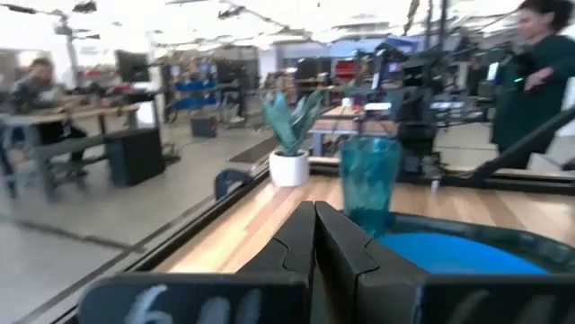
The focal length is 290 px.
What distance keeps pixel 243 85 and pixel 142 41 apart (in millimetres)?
1772

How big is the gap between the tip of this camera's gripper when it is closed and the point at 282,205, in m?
0.510

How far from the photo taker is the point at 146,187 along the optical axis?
327.4 centimetres

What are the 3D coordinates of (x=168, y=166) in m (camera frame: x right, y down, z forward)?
(-1.667, 0.018, 3.999)

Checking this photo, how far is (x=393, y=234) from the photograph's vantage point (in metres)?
0.487

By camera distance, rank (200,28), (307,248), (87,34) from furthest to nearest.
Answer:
(200,28)
(87,34)
(307,248)

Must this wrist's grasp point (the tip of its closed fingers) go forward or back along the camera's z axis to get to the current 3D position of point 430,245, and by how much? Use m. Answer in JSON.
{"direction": "forward", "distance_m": 0.317}

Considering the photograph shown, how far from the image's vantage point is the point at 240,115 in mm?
5463

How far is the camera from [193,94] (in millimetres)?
5205

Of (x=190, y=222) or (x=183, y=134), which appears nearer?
(x=190, y=222)

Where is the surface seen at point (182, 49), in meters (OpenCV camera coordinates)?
(-1.844, -1.995, 5.004)

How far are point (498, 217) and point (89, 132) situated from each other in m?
4.036

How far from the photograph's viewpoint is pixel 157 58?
194.21 inches

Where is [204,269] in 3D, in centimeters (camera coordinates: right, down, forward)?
(-12.1, 14.8, 41.2)

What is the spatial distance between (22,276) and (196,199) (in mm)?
1353

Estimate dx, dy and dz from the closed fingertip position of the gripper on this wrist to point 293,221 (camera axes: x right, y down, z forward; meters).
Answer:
(-0.009, -0.002, -0.024)

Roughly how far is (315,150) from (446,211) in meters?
1.355

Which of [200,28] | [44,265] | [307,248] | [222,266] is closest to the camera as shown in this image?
[307,248]

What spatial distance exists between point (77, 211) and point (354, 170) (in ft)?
10.201

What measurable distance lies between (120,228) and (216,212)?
7.329ft

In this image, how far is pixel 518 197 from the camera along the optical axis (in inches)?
24.15

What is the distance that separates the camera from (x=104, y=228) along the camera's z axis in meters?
2.385

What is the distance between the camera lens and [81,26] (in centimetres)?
408.5

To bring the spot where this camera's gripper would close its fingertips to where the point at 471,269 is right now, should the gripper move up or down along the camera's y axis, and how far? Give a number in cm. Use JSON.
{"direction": "down", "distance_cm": 11.8}

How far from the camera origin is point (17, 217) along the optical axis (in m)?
2.653

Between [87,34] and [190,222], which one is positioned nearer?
[190,222]

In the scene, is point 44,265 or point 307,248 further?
point 44,265
